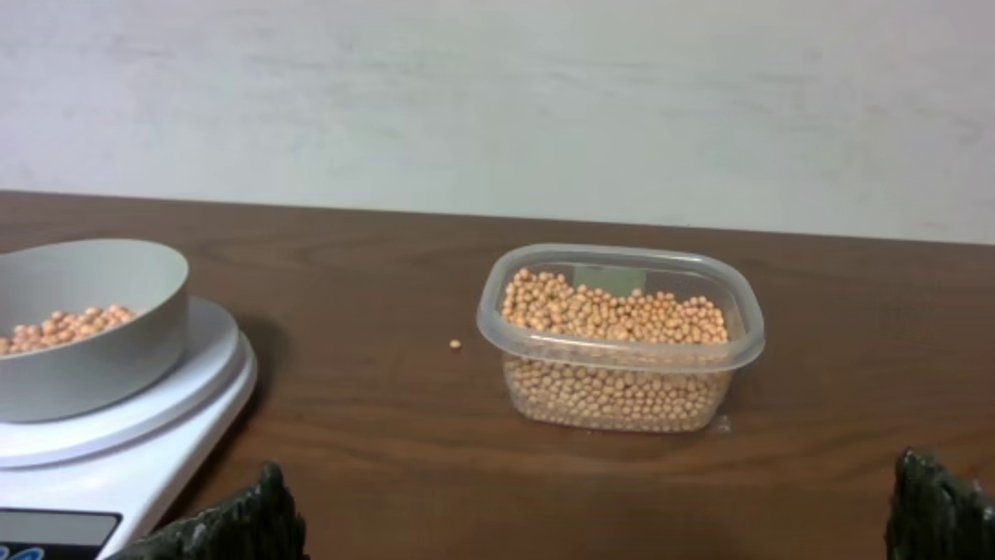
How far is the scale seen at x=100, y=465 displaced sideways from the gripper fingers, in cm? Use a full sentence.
The lateral shift required before the jaws line up with the scale seen at x=100, y=465 is 23.0 cm to the left.

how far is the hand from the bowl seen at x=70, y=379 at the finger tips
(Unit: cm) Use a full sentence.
From the end effector fingertips to the bowl seen at x=70, y=379 it is 28.2 cm.

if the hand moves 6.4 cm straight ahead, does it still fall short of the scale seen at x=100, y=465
Yes

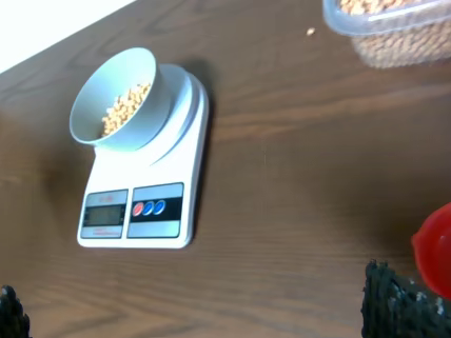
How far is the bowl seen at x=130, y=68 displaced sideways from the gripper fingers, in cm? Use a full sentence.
The lateral shift required before the jaws line up with the bowl seen at x=130, y=68 is 6.1 cm to the left.

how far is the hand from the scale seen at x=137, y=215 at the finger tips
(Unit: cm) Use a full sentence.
From the end effector fingertips to the scale seen at x=137, y=215 it is 26.2 cm.

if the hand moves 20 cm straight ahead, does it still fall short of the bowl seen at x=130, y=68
Yes

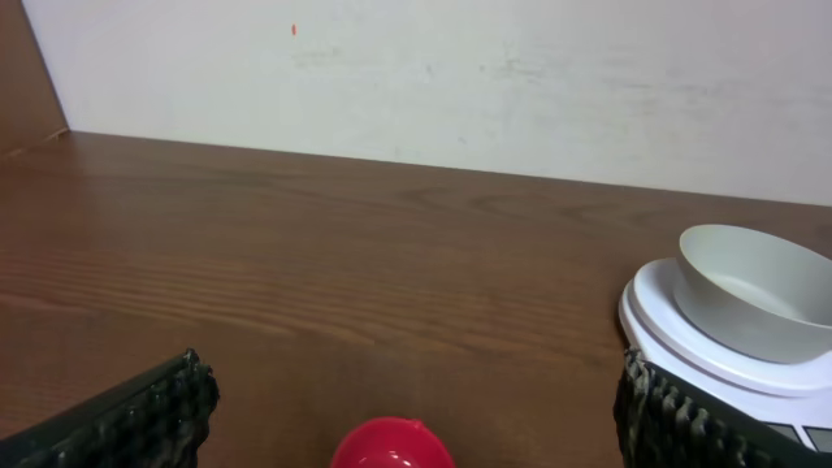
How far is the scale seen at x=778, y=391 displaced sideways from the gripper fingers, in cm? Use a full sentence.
The lateral shift required before the jaws line up with the scale seen at x=778, y=391 is 23.3 cm to the right.

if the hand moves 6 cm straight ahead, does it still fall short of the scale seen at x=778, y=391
Yes

